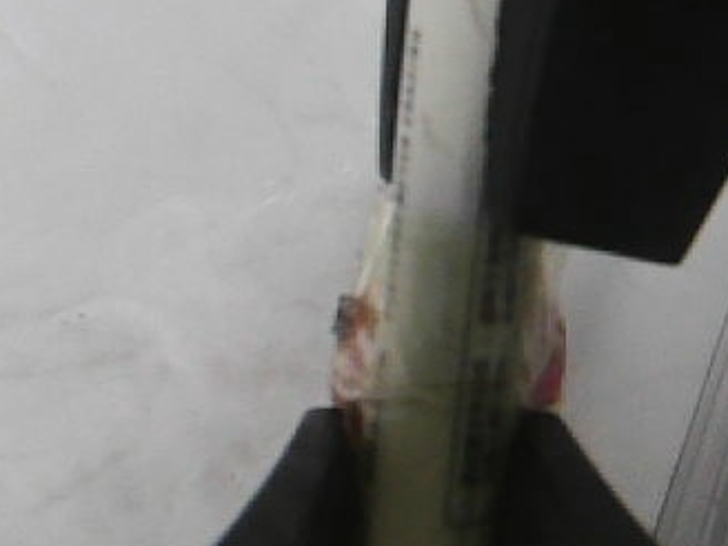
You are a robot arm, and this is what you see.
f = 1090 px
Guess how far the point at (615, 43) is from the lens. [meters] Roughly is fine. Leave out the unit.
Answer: 0.08
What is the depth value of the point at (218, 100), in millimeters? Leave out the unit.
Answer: 225
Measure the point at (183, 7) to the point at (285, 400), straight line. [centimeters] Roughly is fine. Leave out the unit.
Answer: 9
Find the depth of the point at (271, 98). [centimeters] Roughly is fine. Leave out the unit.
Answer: 23
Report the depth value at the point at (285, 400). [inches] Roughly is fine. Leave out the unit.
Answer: 8
